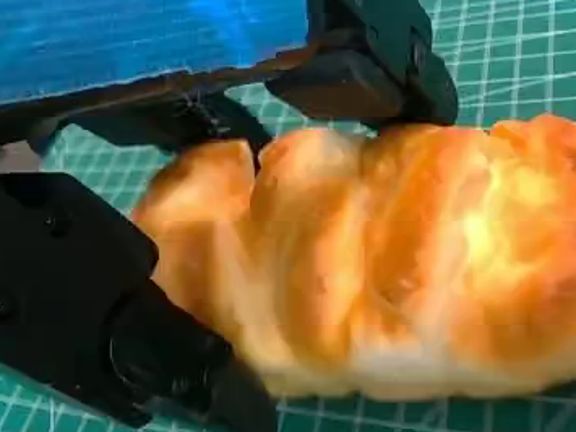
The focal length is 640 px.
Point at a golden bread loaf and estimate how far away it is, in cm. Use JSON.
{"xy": [419, 262], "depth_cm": 11.6}
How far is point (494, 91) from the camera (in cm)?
19.6
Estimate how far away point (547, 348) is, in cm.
11.0
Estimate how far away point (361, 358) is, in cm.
11.9
